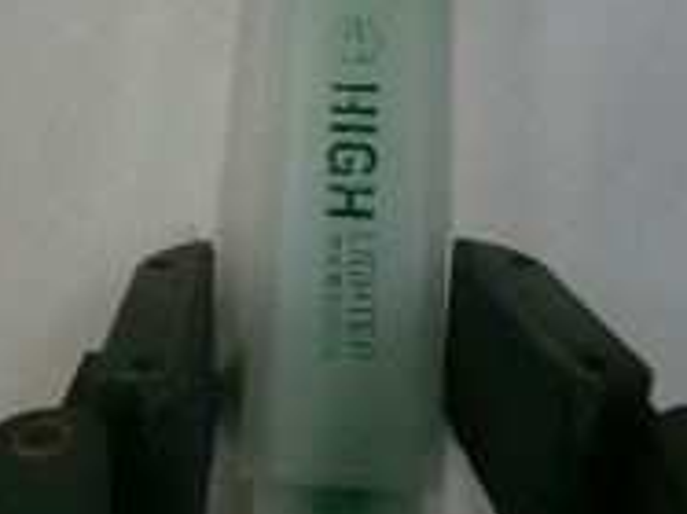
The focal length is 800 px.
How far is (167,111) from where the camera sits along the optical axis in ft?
0.389

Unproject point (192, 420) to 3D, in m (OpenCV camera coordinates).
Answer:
(-0.014, 0.015, 0.074)

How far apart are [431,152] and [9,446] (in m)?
0.069

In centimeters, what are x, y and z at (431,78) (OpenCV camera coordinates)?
(1.2, -2.5, 11.2)

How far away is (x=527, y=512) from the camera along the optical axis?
0.079 m

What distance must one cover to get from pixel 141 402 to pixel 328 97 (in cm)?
5.5

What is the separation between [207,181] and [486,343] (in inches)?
2.01

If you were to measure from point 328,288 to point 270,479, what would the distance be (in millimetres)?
25

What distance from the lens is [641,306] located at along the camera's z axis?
12.0 cm

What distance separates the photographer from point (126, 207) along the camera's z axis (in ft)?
0.377

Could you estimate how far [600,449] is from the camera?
0.072 m

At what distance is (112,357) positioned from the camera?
0.229ft

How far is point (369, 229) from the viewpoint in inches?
4.06

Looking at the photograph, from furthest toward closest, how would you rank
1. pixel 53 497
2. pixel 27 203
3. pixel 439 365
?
pixel 27 203 → pixel 439 365 → pixel 53 497

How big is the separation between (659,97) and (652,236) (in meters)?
0.022

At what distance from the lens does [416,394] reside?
9.8cm

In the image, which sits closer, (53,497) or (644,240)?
(53,497)

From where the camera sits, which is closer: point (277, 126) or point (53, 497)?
point (53, 497)

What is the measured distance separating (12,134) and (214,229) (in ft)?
0.111

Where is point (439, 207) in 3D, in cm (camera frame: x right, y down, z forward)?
(1.3, -0.7, 11.1)

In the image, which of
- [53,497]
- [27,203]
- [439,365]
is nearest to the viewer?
[53,497]

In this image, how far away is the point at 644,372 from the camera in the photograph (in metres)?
0.072

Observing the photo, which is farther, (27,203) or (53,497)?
(27,203)
